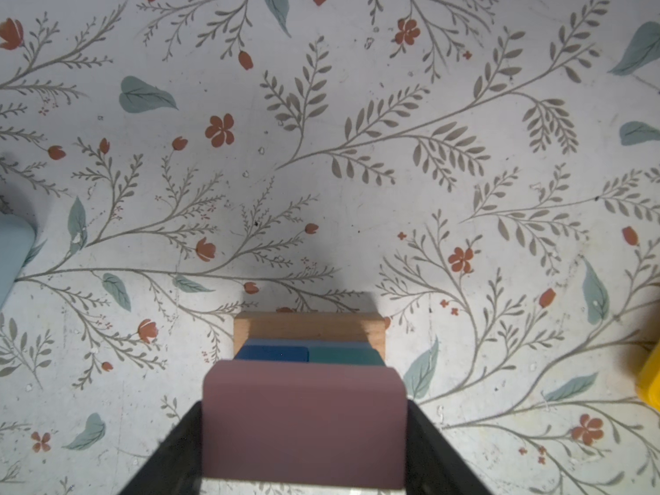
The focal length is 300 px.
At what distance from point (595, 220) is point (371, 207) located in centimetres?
11.4

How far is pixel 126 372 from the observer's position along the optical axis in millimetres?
155

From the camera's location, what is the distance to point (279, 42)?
0.154m

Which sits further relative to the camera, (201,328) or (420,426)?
(201,328)

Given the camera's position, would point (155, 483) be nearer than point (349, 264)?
Yes

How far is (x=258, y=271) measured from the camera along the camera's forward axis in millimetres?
158

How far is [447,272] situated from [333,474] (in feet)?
0.359

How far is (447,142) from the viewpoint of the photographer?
0.161 metres

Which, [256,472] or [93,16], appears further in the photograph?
[93,16]

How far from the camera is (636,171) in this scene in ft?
0.544

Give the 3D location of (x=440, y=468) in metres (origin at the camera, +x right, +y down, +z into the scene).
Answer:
(0.025, 0.047, 0.070)

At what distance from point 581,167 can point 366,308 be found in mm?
128

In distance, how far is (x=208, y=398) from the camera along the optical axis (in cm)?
8.4

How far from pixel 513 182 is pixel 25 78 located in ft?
0.878

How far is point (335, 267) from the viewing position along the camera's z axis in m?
0.160

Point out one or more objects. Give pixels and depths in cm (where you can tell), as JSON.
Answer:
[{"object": "tan bar", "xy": [310, 328], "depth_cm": 14.5}, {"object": "dark blue block", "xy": [272, 352]}, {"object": "pink block", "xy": [303, 436], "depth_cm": 8.5}, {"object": "teal block", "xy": [341, 354]}]

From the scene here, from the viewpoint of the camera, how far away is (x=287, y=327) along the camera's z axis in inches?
5.69

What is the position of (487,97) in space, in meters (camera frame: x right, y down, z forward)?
(0.080, -0.072, 0.161)
